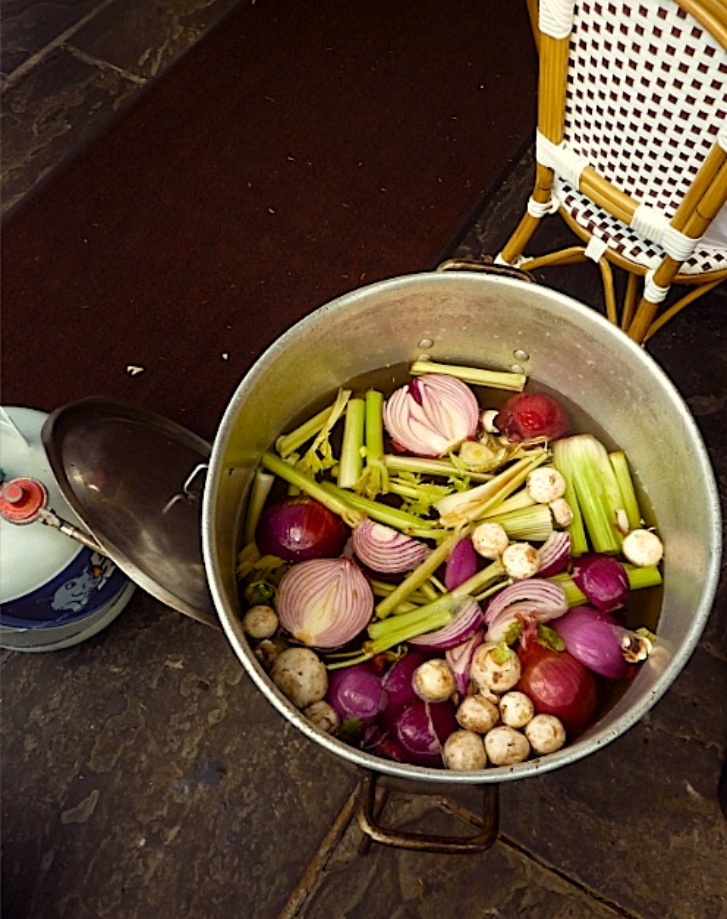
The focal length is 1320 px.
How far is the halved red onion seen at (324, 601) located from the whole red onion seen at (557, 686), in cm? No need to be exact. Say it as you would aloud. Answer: twenty-one centimetres
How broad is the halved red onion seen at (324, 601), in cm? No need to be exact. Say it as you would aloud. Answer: eight centimetres
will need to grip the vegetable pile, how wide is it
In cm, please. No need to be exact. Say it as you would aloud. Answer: thirty-eight centimetres
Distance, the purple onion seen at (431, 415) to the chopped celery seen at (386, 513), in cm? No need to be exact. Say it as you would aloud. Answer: eleven centimetres
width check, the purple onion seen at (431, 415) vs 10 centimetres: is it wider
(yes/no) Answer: no
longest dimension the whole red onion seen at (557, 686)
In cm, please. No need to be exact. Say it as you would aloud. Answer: eight centimetres
